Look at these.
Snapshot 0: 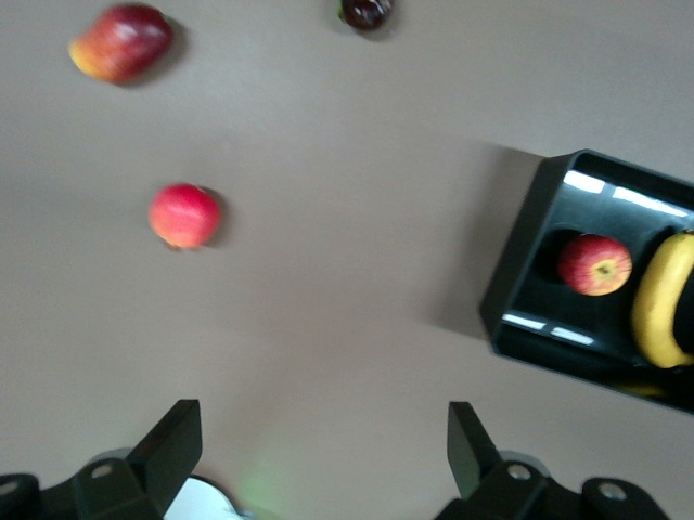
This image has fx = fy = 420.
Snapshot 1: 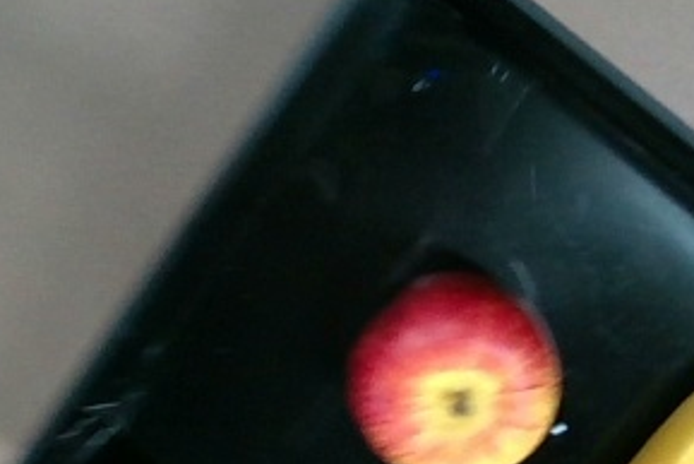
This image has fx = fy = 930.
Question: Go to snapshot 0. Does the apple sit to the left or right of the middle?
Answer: Right

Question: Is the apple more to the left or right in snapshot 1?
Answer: Right

